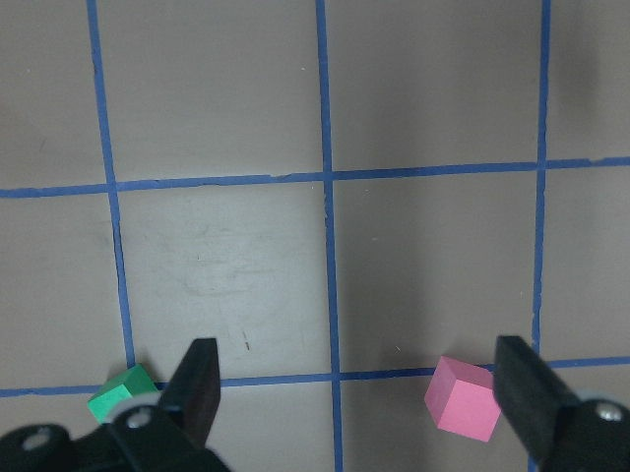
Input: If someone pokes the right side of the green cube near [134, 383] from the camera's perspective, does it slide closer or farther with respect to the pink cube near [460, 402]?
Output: farther
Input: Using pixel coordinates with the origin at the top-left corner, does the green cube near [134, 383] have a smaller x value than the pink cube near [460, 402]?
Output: yes
